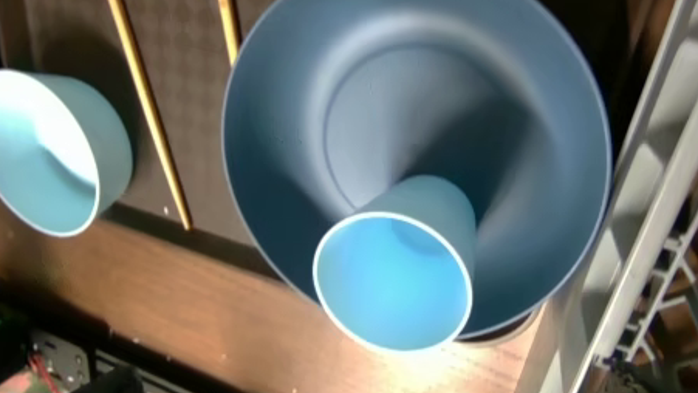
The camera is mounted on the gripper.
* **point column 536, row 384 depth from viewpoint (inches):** 10.5
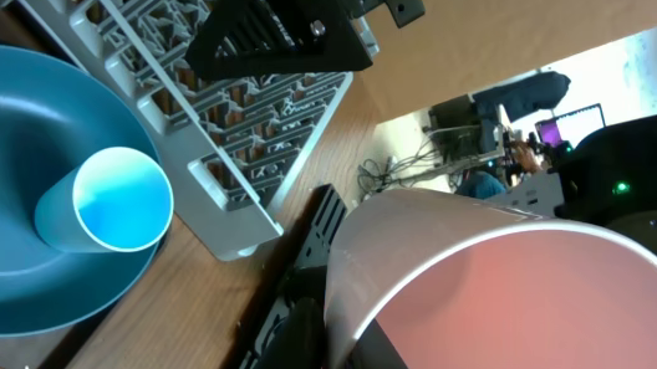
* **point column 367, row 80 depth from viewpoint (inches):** 35.9
